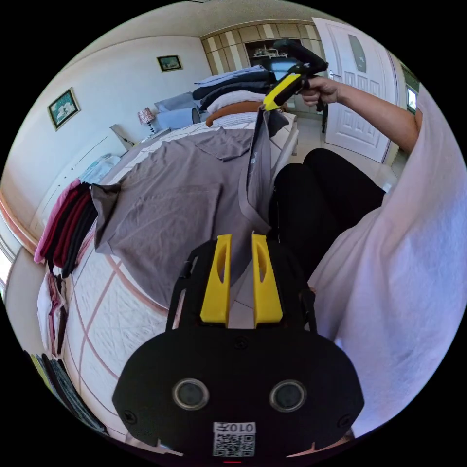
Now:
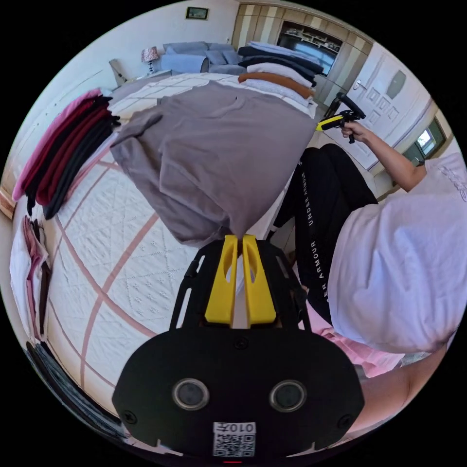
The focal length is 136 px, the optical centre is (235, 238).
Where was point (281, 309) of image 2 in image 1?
on the gripper
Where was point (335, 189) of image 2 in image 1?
[314, 210]
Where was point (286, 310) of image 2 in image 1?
on the gripper
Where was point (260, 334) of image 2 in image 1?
on the gripper
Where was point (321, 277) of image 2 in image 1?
hidden
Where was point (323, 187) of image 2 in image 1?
[297, 212]
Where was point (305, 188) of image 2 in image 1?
[278, 222]
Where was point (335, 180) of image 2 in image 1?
[316, 196]
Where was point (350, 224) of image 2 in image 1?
[332, 265]
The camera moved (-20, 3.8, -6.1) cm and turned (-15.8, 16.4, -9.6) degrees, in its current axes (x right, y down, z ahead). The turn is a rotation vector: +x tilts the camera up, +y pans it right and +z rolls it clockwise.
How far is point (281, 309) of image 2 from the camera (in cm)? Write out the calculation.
In image 1: it moves with the camera, so can't triangulate
Depth by eye ≈ 6.3 cm
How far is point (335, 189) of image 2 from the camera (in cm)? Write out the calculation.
In image 1: (314, 210)
Lens distortion: too large to triangulate
Depth by eye ≈ 33.2 cm
